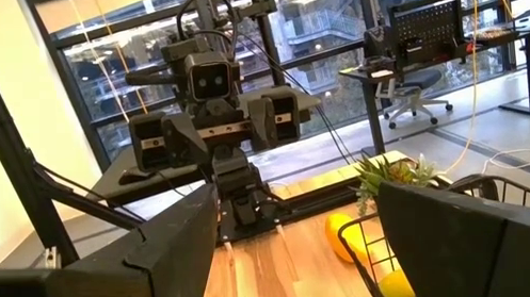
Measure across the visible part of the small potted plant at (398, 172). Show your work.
Physical size ≈ 12.8 cm
Opposite edges: (358, 188), (428, 161)
Size in the image = √((428 − 358)² + (188 − 161)²) = 75 px
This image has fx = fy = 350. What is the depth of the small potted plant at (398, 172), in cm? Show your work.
Depth = focal length × physical size / size in the image = 350 × 12.8 / 75 = 59.7 cm
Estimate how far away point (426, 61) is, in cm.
227.2
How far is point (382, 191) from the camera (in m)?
0.102
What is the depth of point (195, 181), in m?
1.055
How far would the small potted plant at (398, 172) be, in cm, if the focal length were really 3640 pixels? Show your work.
Depth = focal length × physical size / size in the image = 3640 × 12.8 / 75 = 621.2 cm
